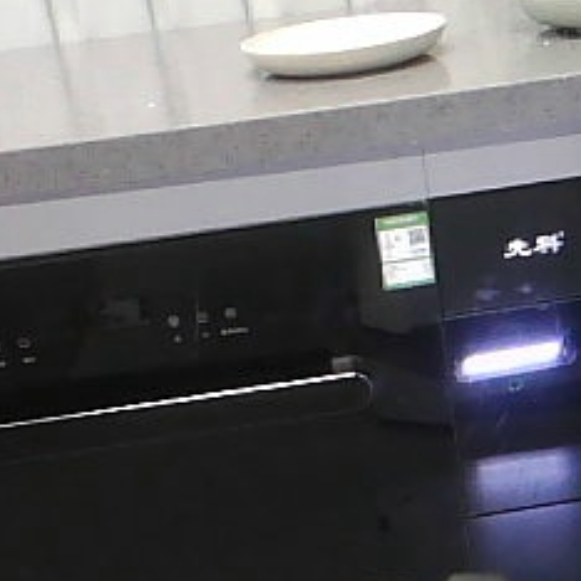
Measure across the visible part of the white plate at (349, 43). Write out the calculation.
True size ≈ 17.1 cm
Endpoints: (250, 56), (440, 33)
Size in pixels = √((440 − 250)² + (56 − 33)²) = 191 px
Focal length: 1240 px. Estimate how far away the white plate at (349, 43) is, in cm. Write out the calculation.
Distance from the camera = focal length × true size ÷ size in pixels = 1240 × 17.1 ÷ 191 = 111.0 cm
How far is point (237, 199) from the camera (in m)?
1.019
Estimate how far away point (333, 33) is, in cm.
123.0
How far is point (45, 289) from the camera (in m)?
1.032
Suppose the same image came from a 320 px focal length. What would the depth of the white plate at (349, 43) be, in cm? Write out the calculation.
Distance from the camera = focal length × true size ÷ size in pixels = 320 × 17.1 ÷ 191 = 28.6 cm
